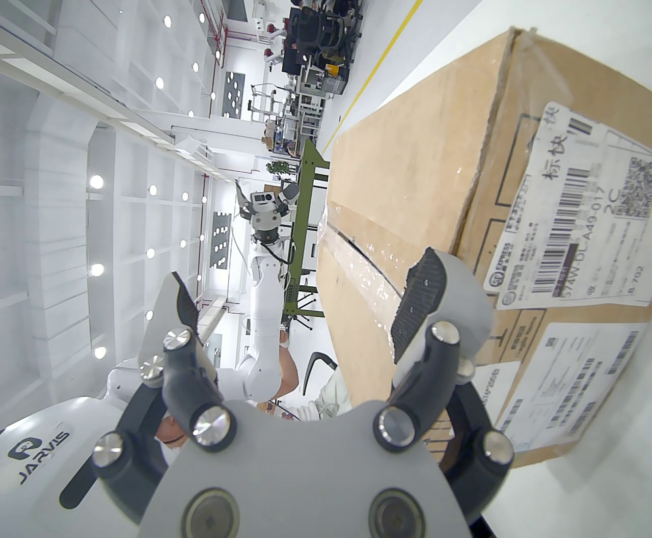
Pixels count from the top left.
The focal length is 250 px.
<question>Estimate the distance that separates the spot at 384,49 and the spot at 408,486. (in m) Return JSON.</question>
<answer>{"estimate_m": 3.31}</answer>
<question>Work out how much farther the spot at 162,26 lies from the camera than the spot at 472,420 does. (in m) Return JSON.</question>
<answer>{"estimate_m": 4.11}</answer>
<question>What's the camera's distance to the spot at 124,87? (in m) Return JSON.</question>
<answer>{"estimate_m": 3.84}</answer>
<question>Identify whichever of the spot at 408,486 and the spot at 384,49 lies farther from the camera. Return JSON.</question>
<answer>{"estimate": "spot at 384,49"}</answer>
